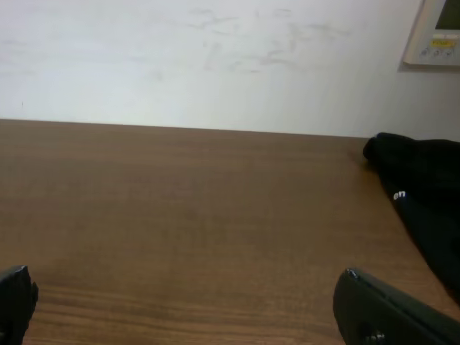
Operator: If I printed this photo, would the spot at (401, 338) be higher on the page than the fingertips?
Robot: no
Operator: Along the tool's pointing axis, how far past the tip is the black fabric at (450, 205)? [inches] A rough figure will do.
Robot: approx. 10 in
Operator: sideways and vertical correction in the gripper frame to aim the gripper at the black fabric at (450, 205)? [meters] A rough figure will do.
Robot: 0.32 m to the right; 0.14 m down
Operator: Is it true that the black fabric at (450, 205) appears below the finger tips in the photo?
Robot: no
